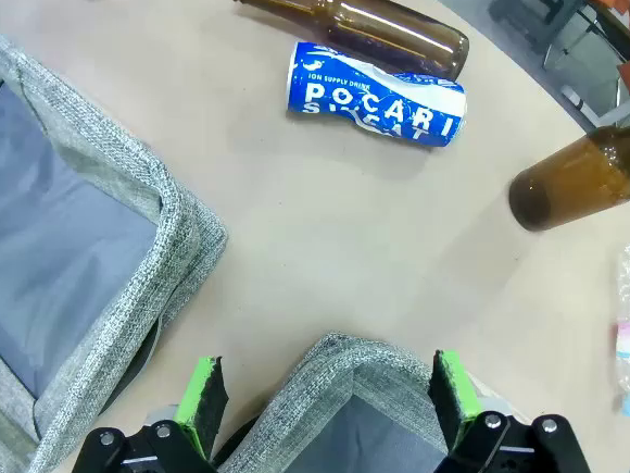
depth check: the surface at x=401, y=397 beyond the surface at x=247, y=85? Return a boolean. false
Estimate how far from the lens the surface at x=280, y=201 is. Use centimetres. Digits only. 27.2
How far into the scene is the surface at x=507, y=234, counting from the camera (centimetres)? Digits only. 29.2
